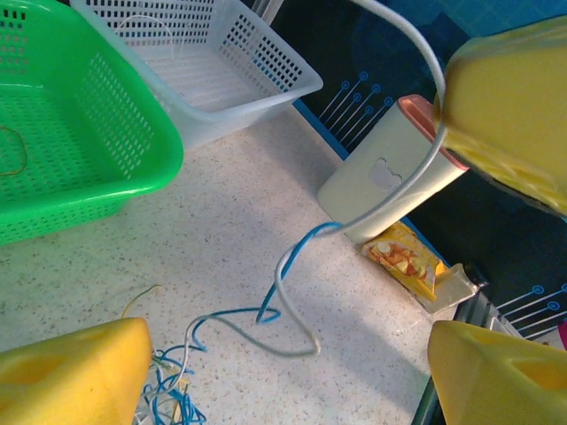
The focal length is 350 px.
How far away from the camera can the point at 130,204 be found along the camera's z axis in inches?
15.08

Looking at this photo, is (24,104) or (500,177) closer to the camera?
(500,177)

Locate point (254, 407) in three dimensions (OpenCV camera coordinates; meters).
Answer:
(-0.027, 0.185, 0.324)

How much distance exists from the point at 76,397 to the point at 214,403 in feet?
0.924

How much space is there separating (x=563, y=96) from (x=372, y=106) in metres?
0.675

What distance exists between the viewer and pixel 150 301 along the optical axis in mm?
332

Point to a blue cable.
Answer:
(264, 307)

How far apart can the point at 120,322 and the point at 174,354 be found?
25.9 centimetres

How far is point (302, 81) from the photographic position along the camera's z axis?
62.6 centimetres

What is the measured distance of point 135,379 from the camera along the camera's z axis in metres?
0.087

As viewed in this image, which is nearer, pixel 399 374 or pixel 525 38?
pixel 525 38

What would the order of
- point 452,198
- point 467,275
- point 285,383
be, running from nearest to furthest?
point 285,383
point 467,275
point 452,198

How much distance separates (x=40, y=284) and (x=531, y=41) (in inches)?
13.92

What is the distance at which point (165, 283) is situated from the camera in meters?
0.351

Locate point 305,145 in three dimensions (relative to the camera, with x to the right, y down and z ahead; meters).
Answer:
(0.042, -0.127, 0.663)

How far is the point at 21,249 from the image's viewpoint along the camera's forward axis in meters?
0.299

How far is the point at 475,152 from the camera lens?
0.086 metres

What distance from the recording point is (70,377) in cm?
6.3

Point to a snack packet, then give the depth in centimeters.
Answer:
[407,256], 53.5 centimeters
